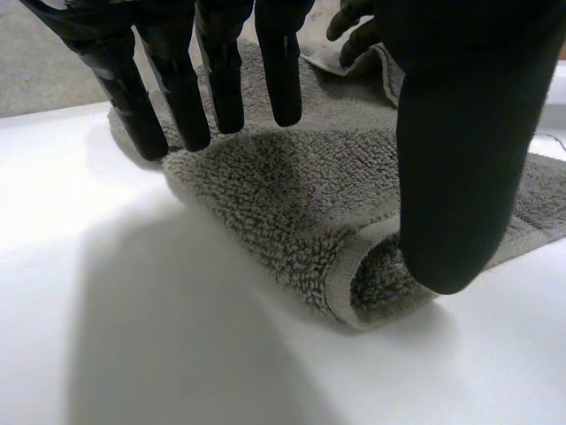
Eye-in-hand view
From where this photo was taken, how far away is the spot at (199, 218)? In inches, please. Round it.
Estimated at 15 in.

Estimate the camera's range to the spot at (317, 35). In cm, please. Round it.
The depth is 79 cm.

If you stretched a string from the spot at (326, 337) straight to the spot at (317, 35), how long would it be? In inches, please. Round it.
Just about 28 in.

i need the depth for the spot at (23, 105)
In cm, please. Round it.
Its depth is about 57 cm.

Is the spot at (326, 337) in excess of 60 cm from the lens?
No

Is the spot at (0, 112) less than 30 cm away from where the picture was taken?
No

